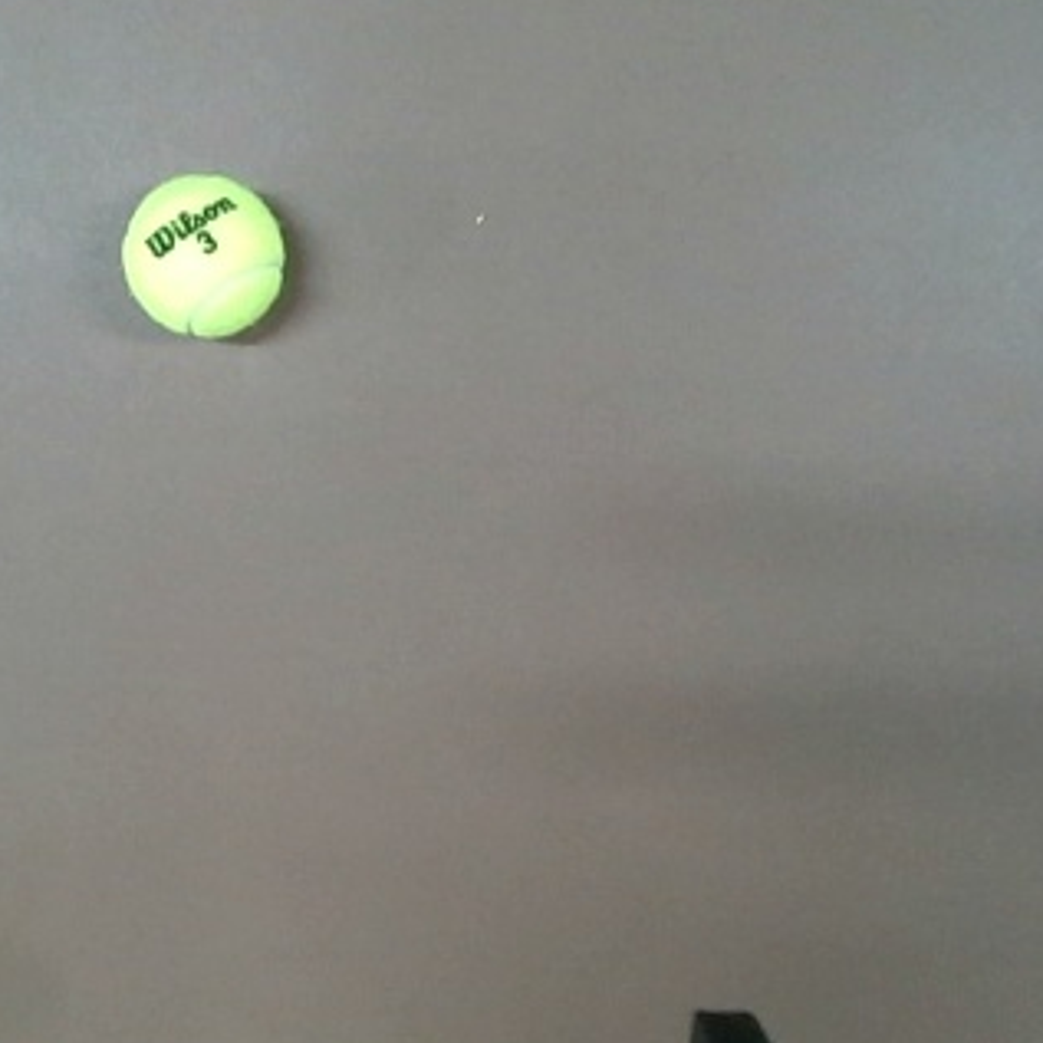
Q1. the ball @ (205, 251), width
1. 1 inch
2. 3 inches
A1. 2

